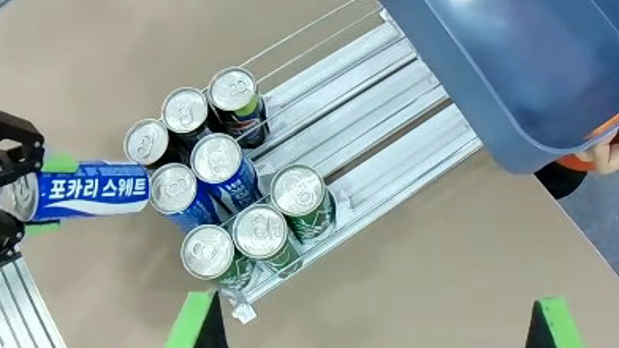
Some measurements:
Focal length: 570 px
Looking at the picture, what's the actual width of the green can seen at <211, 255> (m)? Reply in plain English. I'd estimate 0.045 m.
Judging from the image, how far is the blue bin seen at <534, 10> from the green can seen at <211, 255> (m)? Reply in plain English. Around 0.390 m.
